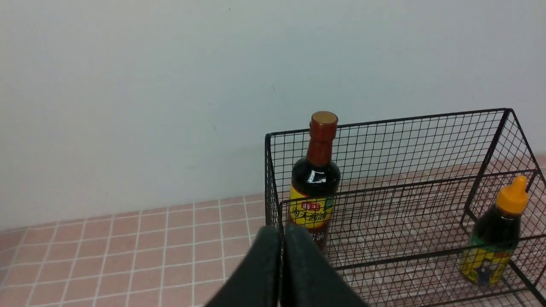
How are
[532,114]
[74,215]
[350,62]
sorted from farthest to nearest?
[532,114] > [74,215] > [350,62]

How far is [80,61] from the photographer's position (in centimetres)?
53.2

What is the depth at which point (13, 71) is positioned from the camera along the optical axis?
0.521 meters

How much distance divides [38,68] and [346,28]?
17.34 inches

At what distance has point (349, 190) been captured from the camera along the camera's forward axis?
2.550ft

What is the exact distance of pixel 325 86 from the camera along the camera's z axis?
64.5 cm

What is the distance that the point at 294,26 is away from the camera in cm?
56.6

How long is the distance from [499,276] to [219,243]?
1.417 ft

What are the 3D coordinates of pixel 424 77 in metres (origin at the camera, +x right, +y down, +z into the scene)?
(0.262, -0.142, 0.676)

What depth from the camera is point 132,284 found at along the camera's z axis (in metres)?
0.595

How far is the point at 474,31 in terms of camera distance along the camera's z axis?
0.637 metres

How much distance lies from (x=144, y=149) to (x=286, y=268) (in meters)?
0.593

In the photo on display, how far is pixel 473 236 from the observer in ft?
1.765

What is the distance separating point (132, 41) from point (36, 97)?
0.533ft

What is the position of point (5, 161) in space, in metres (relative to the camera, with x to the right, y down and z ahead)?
(-0.420, 0.005, 0.603)

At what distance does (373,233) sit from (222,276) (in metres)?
0.273

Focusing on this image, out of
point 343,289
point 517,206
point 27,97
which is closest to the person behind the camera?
point 343,289

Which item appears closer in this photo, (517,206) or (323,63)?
(517,206)

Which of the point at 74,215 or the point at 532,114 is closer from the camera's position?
the point at 74,215

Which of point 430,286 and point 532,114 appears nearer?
point 430,286

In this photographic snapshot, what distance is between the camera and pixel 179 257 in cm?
63.6

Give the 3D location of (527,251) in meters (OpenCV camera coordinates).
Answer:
(0.415, 0.153, 0.634)

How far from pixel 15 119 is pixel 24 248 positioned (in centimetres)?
22.9
